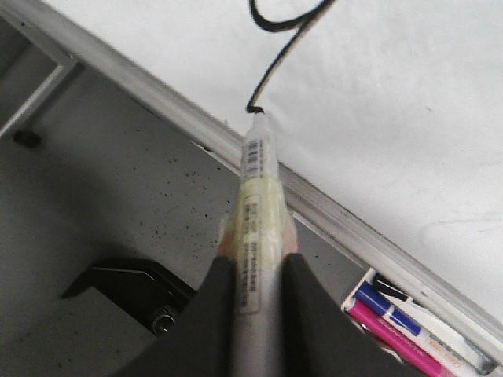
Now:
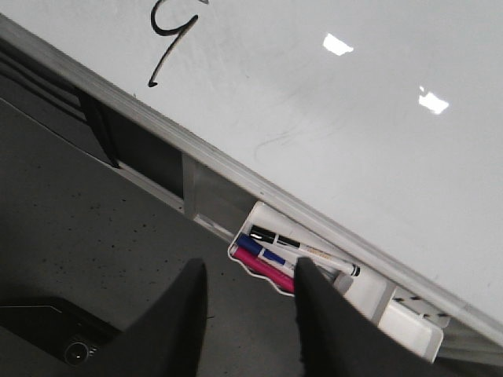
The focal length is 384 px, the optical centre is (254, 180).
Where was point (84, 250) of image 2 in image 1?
[178, 217]
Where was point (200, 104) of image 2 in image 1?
[328, 146]
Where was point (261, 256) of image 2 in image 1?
[387, 317]
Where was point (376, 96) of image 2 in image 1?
out of view
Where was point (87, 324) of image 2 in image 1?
[180, 295]
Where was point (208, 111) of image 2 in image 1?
[342, 157]
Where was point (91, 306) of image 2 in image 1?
[185, 274]
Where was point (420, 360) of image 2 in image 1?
on the gripper
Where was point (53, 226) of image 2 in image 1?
[150, 191]
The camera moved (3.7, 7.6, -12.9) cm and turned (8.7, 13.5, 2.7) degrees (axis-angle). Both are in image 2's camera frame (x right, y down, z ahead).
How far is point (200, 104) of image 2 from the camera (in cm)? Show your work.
Match in image 1: (328, 146)
Lens distortion: small
With the camera's turn undone = (328, 146) rotated by (-8.7, -13.5, -2.7) degrees = (236, 203)
Parallax in y = 203 - 104 = 99 px
Pixels from centre = 203 - 180 = 23 px
Depth = (focal length * move down - pixels from centre * move ahead) / parallax = (384 * 7.6 - 23 * (-12.9)) / 99 = (2918.4 - (-296.7)) / 99 = 3215.1 / 99 = 32.5 cm
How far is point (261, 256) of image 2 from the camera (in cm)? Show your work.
Match in image 1: (387, 317)
Lens distortion: small
With the camera's turn undone = (387, 317) rotated by (-8.7, -13.5, -2.7) degrees = (305, 373)
Parallax in y = 373 - 256 = 117 px
Pixels from centre = 373 - 180 = 193 px
Depth = (focal length * move down - pixels from centre * move ahead) / parallax = (384 * 7.6 - 193 * (-12.9)) / 117 = (2918.4 - (-2489.7)) / 117 = 5408.1 / 117 = 46.2 cm
